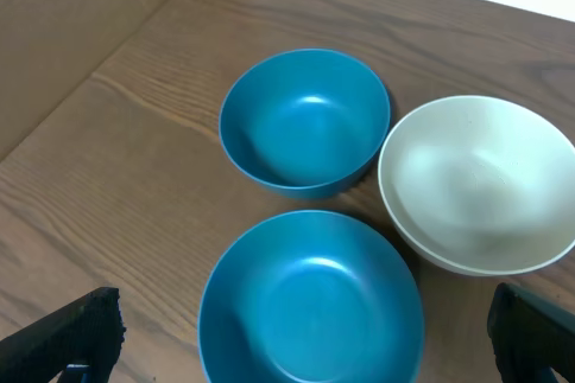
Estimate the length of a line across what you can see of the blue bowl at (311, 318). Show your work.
Actual size ≈ 16.9 cm
Opposite edges: (203, 296), (418, 296)
Size in the image = 418 - 203 = 215 px
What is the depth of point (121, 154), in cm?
46.3
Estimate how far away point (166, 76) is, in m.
0.517
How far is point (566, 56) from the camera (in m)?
0.449
